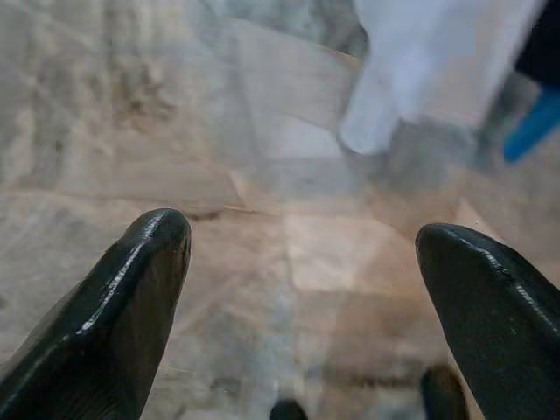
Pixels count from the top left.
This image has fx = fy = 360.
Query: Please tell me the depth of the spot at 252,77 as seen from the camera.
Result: 83.8cm
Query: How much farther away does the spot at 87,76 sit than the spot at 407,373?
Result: 20.7cm
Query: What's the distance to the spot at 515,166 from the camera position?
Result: 79.6cm
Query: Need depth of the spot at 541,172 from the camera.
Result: 79.4cm
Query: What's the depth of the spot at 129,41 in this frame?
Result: 87.2cm
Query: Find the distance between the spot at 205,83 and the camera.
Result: 83.5cm
